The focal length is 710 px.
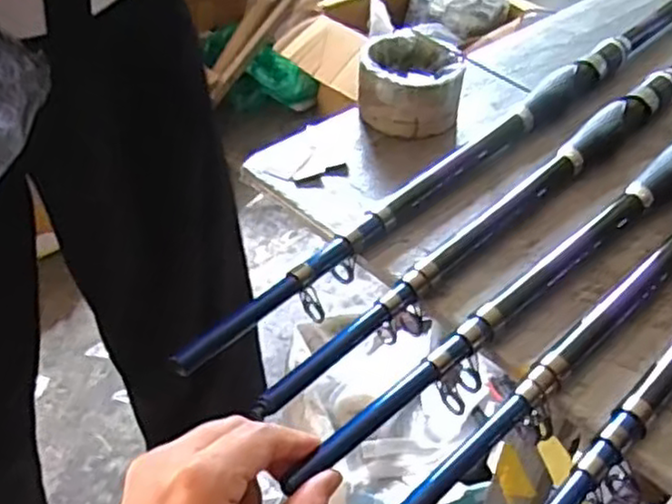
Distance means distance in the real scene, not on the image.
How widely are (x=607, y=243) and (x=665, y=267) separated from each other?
0.042 m

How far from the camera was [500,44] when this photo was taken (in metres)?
0.728

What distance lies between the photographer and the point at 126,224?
2.517 feet

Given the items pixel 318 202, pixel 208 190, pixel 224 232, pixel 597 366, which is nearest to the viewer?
pixel 597 366

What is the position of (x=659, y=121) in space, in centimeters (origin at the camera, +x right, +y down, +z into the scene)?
(27.9, -11.3, 59.1)

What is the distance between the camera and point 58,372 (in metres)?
1.396

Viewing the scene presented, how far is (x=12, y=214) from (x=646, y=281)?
0.603 m

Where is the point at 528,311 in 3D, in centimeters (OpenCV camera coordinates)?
(11.5, 3.6, 41.6)

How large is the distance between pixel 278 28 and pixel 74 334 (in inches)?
39.75

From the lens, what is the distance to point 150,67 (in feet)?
2.136

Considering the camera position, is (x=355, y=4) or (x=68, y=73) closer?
(x=68, y=73)

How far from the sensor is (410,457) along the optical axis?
814 millimetres

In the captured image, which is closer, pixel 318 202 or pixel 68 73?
pixel 318 202

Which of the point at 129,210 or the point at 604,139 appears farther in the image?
the point at 129,210

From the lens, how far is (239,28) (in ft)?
6.541

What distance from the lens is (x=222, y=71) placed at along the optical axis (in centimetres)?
191.7

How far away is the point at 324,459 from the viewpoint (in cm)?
33.6

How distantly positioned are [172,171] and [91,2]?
0.215m

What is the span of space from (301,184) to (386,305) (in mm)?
143

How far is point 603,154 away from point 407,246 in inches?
7.41

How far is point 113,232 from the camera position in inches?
30.40

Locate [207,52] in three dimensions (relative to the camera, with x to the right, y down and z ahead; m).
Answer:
(-0.361, -0.567, 2.071)

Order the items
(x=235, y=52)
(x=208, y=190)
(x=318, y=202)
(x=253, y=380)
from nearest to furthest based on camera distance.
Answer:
1. (x=318, y=202)
2. (x=208, y=190)
3. (x=253, y=380)
4. (x=235, y=52)
